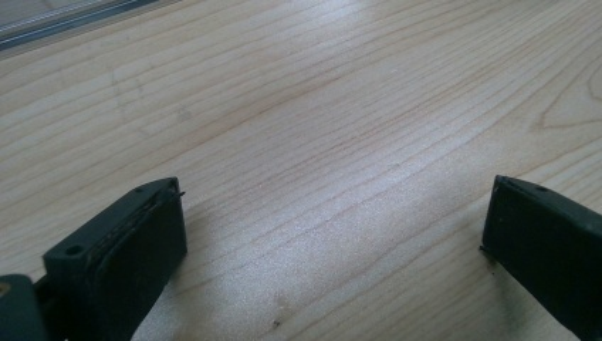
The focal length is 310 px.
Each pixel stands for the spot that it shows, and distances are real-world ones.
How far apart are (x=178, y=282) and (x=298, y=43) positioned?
106 millimetres

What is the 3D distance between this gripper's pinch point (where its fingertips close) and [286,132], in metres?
0.027

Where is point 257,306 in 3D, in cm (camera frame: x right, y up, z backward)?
(-1.3, -3.9, -9.0)

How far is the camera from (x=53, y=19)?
0.139 meters

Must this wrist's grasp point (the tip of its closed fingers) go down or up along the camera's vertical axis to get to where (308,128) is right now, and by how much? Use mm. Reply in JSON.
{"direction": "up", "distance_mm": 23}

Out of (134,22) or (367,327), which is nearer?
(367,327)

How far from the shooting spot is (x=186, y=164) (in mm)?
110

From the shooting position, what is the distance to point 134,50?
13.5 cm

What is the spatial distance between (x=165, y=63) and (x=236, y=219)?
0.078 m

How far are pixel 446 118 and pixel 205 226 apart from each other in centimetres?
9.6

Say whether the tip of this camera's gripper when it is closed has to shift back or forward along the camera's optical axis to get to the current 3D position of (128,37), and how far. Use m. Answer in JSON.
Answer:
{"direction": "forward", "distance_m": 0.025}

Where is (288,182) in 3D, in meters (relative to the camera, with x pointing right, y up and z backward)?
(-0.004, -0.004, -0.107)

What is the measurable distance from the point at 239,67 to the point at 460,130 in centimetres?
9.2

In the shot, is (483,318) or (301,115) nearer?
(483,318)

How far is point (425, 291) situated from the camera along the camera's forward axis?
0.090 m

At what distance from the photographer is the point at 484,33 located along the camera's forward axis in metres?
0.137

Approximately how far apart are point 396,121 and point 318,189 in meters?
0.041

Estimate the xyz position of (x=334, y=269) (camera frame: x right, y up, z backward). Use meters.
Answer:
(0.010, -0.030, -0.094)

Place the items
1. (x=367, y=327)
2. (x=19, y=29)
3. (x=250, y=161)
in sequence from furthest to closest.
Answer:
(x=19, y=29)
(x=250, y=161)
(x=367, y=327)

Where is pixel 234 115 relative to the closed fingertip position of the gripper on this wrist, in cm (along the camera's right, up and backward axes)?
(-3.5, 2.9, -0.6)

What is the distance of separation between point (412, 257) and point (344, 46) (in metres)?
0.092

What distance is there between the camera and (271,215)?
102mm

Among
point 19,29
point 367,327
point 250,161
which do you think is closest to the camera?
point 367,327

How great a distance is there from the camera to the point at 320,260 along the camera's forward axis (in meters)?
0.095

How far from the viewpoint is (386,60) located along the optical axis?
131mm

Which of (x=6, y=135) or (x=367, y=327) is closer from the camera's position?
(x=367, y=327)

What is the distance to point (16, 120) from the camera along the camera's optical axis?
119mm
